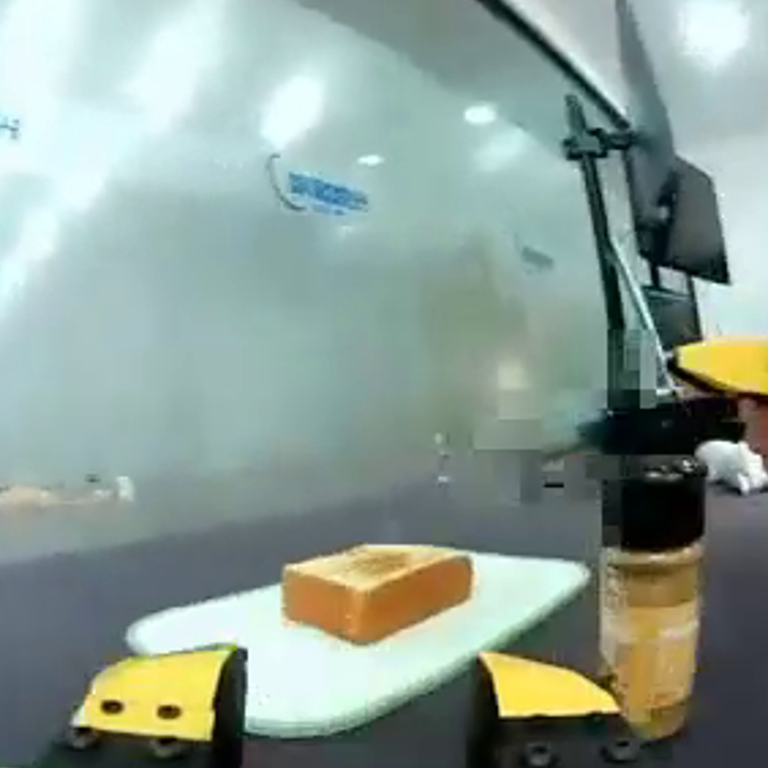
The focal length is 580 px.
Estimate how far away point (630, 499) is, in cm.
16.9
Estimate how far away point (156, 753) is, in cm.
6.9
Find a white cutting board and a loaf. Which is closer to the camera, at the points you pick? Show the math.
White cutting board: at (314, 684), depth ~ 25.3 cm
Loaf: at (363, 595), depth ~ 30.4 cm
Depths: 25.3 < 30.4
Closer: white cutting board
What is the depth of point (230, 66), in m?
0.84
